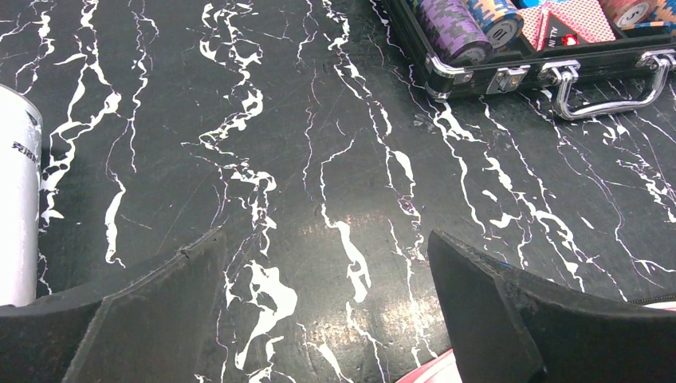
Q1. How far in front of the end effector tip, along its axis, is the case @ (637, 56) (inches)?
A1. 7.5 in.

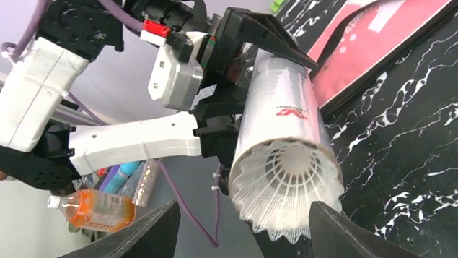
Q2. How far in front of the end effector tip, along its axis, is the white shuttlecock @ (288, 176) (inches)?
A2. 1.7 in.

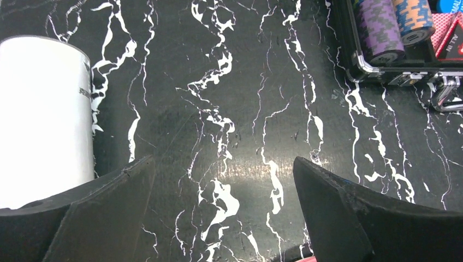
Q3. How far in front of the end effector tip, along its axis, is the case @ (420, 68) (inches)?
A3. 5.1 in.

